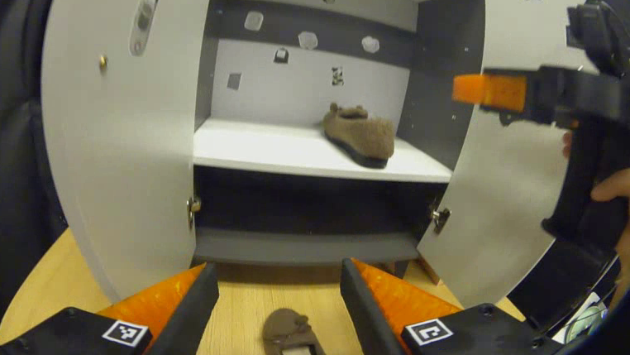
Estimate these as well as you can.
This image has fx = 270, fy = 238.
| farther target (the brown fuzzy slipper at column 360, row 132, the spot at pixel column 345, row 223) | The spot at pixel column 345, row 223 |
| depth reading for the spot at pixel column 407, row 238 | 633 millimeters |
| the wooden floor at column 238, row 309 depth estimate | 457 millimeters |
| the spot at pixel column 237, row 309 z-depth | 457 millimeters |
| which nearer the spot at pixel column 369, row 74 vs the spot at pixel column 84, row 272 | The spot at pixel column 84, row 272 |
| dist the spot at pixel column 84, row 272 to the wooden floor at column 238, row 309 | 388 millimeters |
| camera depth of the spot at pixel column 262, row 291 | 514 millimeters |
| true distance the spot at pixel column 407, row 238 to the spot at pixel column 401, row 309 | 578 millimeters |
